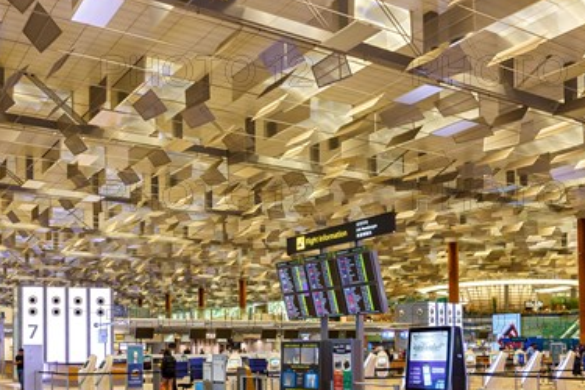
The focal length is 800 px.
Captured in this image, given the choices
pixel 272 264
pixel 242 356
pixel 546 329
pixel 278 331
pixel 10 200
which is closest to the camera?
pixel 10 200

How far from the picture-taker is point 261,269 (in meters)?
44.5

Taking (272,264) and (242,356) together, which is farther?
(272,264)

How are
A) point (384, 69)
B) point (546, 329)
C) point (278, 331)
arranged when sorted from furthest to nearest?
point (546, 329) → point (278, 331) → point (384, 69)

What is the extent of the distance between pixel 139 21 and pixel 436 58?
4.13 metres

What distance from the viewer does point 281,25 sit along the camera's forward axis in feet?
33.0

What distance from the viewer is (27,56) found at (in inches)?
476

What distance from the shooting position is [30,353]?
1989 cm

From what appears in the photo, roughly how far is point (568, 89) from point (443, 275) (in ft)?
123

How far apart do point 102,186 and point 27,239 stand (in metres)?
11.9

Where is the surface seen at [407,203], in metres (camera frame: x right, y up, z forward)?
(3.45, -0.27, 24.15)

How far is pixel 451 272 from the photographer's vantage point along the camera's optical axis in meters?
34.0

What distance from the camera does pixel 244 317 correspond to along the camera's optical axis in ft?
163

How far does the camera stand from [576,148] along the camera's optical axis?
17787 millimetres

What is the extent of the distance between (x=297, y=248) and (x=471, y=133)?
4.43m

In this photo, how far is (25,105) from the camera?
14.0 m

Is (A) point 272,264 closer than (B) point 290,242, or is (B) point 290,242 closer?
(B) point 290,242

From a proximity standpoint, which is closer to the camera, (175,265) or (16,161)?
(16,161)

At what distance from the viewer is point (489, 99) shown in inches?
540

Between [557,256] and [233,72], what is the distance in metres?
33.6

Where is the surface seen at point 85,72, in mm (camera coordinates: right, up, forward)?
(-3364, 1983, 12898)

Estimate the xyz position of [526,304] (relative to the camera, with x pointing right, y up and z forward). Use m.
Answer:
(20.11, -9.49, 69.30)

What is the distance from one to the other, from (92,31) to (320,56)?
3.36 meters
